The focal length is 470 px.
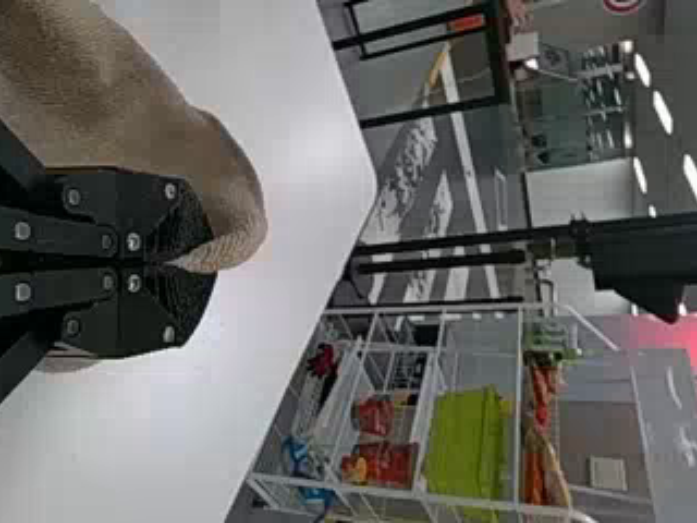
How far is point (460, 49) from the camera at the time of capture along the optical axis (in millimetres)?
5436

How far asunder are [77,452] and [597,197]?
11.104m

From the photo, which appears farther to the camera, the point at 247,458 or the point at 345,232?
the point at 345,232

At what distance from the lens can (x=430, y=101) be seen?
4290mm

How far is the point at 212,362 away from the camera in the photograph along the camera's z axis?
1.362 ft

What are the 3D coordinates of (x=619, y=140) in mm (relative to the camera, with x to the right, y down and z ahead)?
(5948, -2654, 9970)

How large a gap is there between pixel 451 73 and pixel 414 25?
12.716ft

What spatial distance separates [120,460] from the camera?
331mm

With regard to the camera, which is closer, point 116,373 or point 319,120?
point 116,373

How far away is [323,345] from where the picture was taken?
1.895 m

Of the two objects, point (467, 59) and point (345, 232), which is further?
point (467, 59)

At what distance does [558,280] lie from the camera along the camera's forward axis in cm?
922.7

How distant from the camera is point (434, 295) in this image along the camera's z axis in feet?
13.135

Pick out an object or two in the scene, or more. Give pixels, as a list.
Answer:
- towel [103,88]

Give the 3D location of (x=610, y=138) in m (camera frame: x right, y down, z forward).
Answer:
(5.781, -2.713, 10.025)

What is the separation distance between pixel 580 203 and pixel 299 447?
9.941 meters

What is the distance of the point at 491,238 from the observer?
198.5cm

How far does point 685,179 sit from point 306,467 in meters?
7.783
